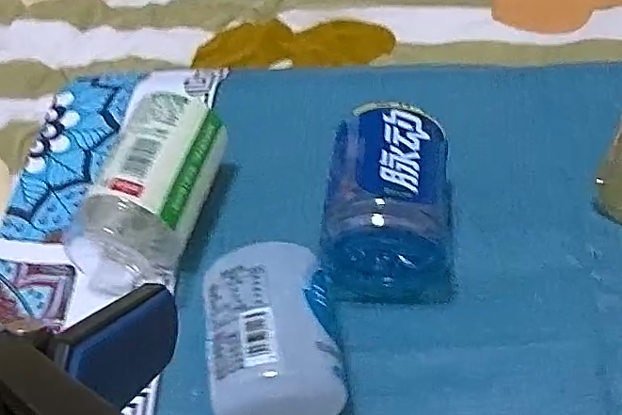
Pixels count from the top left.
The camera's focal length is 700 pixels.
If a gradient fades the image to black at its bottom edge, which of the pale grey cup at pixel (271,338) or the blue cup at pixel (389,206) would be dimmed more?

the pale grey cup

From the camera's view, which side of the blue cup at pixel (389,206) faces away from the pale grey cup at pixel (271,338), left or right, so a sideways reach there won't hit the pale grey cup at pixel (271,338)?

right

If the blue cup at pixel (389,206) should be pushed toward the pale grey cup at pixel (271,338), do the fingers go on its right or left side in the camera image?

right

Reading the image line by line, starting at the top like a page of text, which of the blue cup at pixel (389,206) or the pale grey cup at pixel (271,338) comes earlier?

the blue cup

